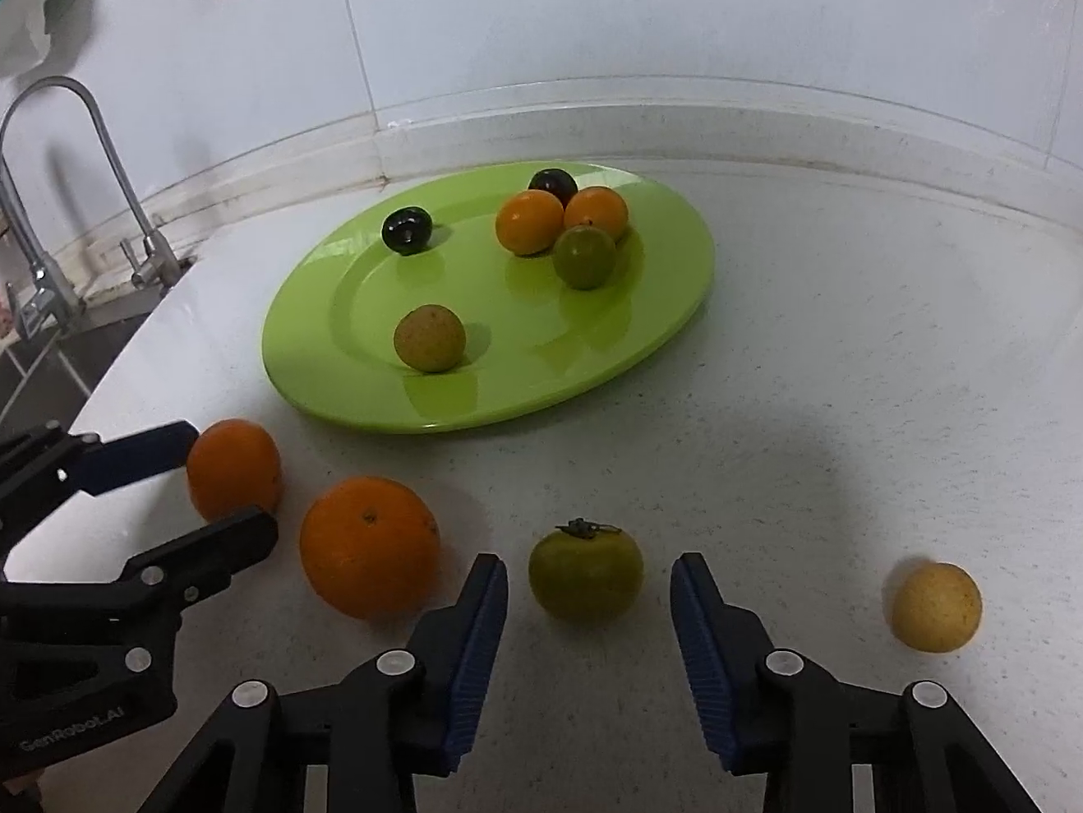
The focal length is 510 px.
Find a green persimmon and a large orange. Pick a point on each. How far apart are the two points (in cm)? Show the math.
Green persimmon: pixel (585, 574), depth ≈ 11.7 cm
Large orange: pixel (233, 467), depth ≈ 13.6 cm
Offset across the image ≈ 11.7 cm
Depth offset = 13.6 - 11.7 = 1.9 cm
Distance = sqrt(offset across the image^2 + depth offset^2) = sqrt(11.7^2 + 1.9^2) = 11.9 cm
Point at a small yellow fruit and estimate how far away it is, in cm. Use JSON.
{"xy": [937, 607], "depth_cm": 10.2}
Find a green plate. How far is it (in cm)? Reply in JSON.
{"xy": [309, 367], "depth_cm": 18.8}
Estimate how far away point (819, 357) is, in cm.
18.9
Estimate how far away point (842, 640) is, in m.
0.119
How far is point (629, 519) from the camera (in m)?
0.151
